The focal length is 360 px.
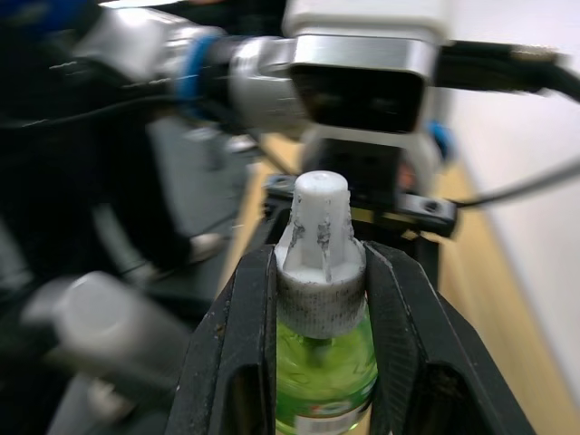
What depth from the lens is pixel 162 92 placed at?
0.839 ft

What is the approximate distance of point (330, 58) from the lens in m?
0.099

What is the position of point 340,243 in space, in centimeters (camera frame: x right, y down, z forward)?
(1.2, 0.7, 8.9)

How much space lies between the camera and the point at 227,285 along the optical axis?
7.6cm

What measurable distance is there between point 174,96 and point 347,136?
0.159 m

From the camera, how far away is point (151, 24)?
0.844 ft

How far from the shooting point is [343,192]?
0.086 metres

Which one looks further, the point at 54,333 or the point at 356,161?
the point at 54,333

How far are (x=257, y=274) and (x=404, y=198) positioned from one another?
85 millimetres

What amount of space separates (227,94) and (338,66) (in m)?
0.154

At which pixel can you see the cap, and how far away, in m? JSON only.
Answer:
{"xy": [319, 264], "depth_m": 0.089}

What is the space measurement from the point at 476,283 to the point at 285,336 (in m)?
0.351

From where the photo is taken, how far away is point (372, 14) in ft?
0.324

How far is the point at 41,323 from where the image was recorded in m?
0.344

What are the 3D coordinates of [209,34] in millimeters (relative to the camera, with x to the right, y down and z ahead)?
(-56, -125, 242)

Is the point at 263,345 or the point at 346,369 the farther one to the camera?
the point at 346,369

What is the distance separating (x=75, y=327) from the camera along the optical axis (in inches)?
13.85

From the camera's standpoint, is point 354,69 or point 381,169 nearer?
point 354,69
